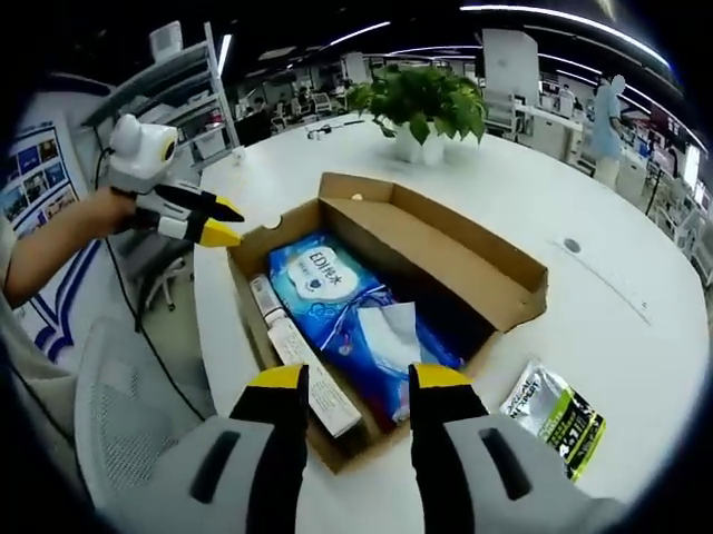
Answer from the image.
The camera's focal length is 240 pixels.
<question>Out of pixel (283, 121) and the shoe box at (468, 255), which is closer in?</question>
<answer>The shoe box at (468, 255)</answer>
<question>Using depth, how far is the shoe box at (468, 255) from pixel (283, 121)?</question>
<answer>6023 mm</answer>
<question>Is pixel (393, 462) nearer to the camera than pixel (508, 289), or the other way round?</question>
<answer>Pixel (393, 462)</answer>
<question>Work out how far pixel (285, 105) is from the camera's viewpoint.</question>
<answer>4903 mm</answer>
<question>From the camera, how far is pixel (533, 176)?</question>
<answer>502 mm</answer>
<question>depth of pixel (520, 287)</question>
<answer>244 mm</answer>
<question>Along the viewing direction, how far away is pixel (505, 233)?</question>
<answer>351 mm</answer>
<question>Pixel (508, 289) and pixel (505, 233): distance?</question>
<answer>175 mm</answer>
